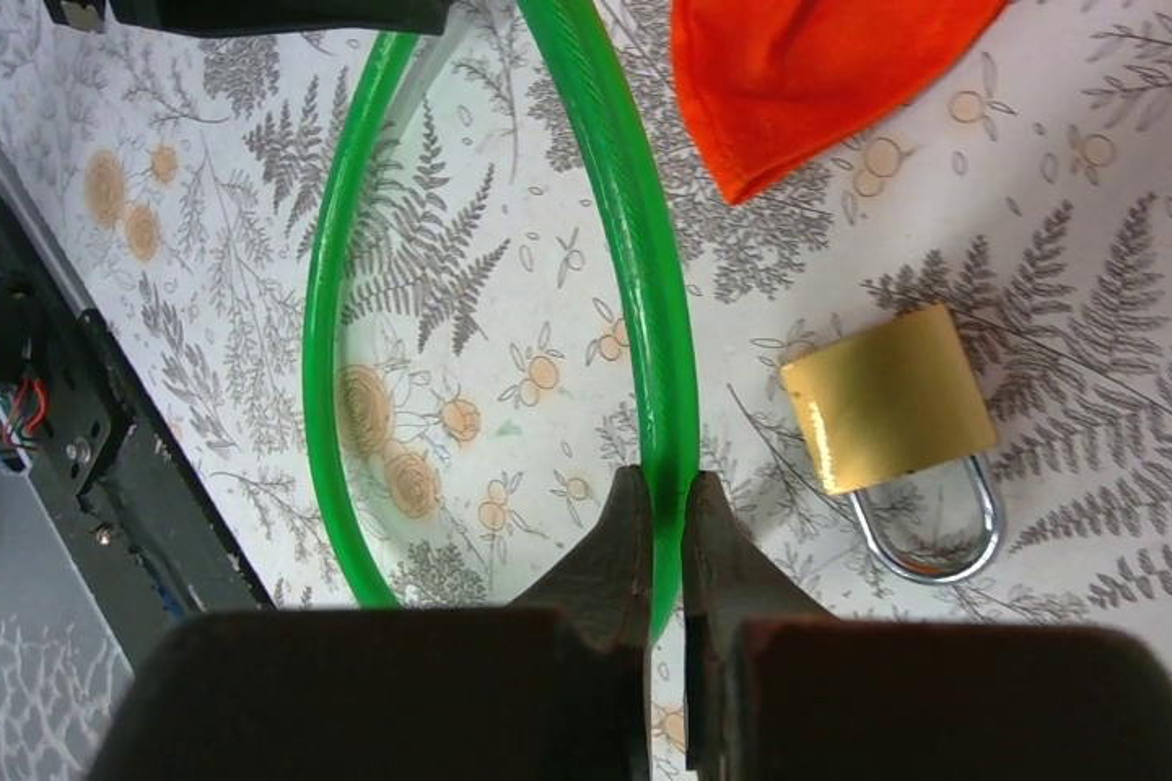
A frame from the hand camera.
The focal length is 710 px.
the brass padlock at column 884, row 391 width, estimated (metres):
0.046
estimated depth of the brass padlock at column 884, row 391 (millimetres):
182
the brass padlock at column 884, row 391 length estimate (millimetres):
73
